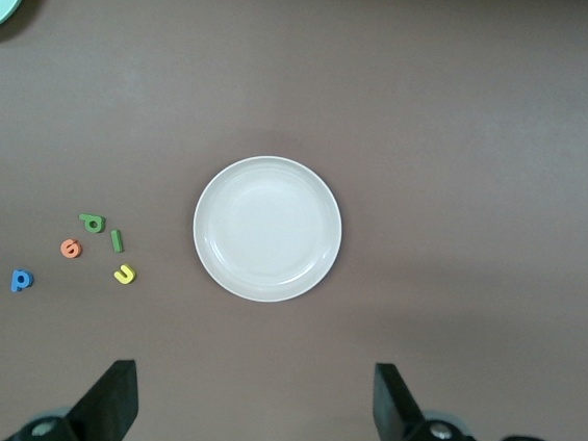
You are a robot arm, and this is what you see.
### Distance of the surface at (x=203, y=237) from the lens? Roughly is fine. Don't use digits.
Fifty-five centimetres.

### depth from camera for the surface at (x=533, y=87)
Roughly is fine. Don't use digits.
Fifty-three centimetres.

### How far into the scene is the surface at (x=487, y=95), counting from the camera? Roughly is fine. Don't use digits.
Fifty-three centimetres.

### I'd like the distance from the camera to the surface at (x=135, y=46). Roughly is fine. Don't use digits.
Fifty-three centimetres.

### What's the range from the camera to the surface at (x=574, y=398)? Roughly is fine. Don't use digits.
Fifty-nine centimetres.

